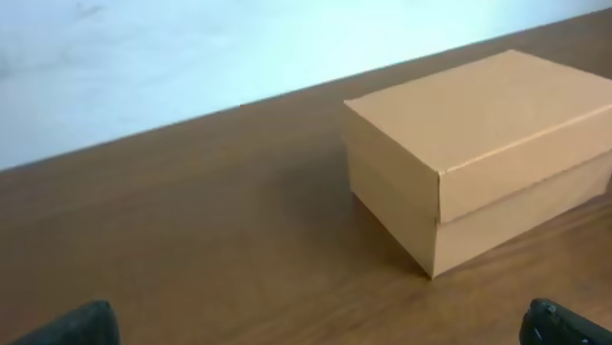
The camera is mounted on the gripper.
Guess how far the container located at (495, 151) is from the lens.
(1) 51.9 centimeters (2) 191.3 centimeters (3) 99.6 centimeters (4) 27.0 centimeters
4
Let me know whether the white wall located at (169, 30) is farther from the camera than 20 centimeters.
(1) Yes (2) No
1
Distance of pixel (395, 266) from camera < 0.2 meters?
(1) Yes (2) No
2
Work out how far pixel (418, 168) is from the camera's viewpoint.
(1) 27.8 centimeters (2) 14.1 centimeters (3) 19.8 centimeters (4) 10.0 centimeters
1
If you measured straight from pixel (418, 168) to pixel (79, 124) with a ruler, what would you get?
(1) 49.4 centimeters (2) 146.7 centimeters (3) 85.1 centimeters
1
